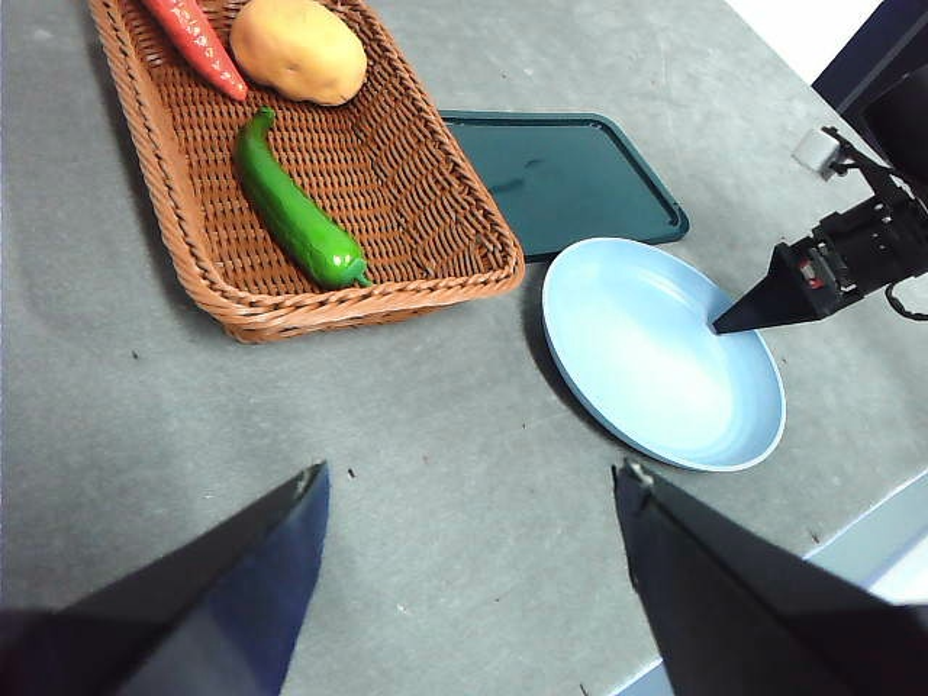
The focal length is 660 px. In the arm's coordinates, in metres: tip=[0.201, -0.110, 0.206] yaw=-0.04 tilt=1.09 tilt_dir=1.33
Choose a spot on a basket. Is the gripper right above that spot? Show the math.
Basket: at (174, 190)
Spot straight below the gripper: below the image
Offset right in the image ≈ -0.108 m
Offset up in the image ≈ 0.202 m
Image right, in the arm's axes = (cos(yaw), sin(yaw)) = (cos(-0.04), sin(-0.04)) = (0.999, -0.040)
Image up, in the arm's axes = (-sin(yaw), cos(yaw)) = (0.040, 0.999)
Move = offset right × image right + offset up × image up = -0.108 × (0.999, -0.040) + 0.202 × (0.040, 0.999) = (-0.100, 0.206) m
Goal = tip + move = (0.201, -0.110) + (-0.100, 0.206) = (0.101, 0.096) m
Length of the move = √((-0.100)² + 0.206²) = 0.229 m
Lined up (within 0.02 m)? 0.229 ≥ 0.02, so no
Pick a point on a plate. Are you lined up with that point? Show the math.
Plate: at (682, 419)
Spot straight below the gripper: below the image
Offset right in the image ≈ 0.232 m
Offset up in the image ≈ 0.195 m
Image right, in the arm's axes = (cos(yaw), sin(yaw)) = (cos(-0.04), sin(-0.04)) = (0.999, -0.040)
Image up, in the arm's axes = (-sin(yaw), cos(yaw)) = (0.040, 0.999)
Move = offset right × image right + offset up × image up = 0.232 × (0.999, -0.040) + 0.195 × (0.040, 0.999) = (0.240, 0.186) m
Goal = tip + move = (0.201, -0.110) + (0.240, 0.186) = (0.441, 0.076) m
Length of the move = √(0.240² + 0.186²) = 0.304 m
Lined up (within 0.02 m)? 0.304 ≥ 0.02, so no
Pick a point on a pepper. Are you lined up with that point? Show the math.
Pepper: at (299, 216)
Spot straight below the gripper: below the image
Offset right in the image ≈ -0.050 m
Offset up in the image ≈ 0.233 m
Image right, in the arm's axes = (cos(yaw), sin(yaw)) = (cos(-0.04), sin(-0.04)) = (0.999, -0.040)
Image up, in the arm's axes = (-sin(yaw), cos(yaw)) = (0.040, 0.999)
Move = offset right × image right + offset up × image up = -0.050 × (0.999, -0.040) + 0.233 × (0.040, 0.999) = (-0.041, 0.235) m
Goal = tip + move = (0.201, -0.110) + (-0.041, 0.235) = (0.160, 0.125) m
Length of the move = √((-0.041)² + 0.235²) = 0.239 m
Lined up (within 0.02 m)? 0.239 ≥ 0.02, so no
